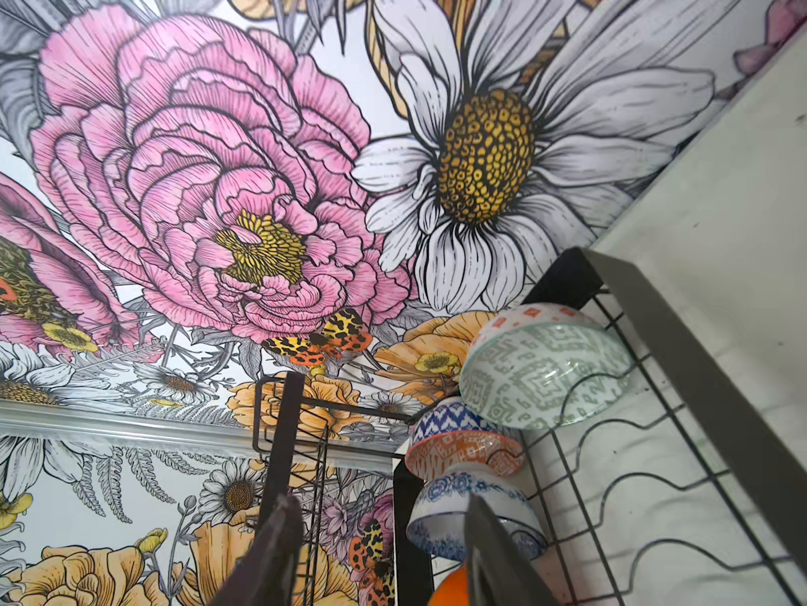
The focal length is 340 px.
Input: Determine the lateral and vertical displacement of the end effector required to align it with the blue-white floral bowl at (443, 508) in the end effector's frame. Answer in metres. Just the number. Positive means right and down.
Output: (+0.047, +0.160)
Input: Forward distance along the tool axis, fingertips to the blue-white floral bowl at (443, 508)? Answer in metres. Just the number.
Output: 0.116
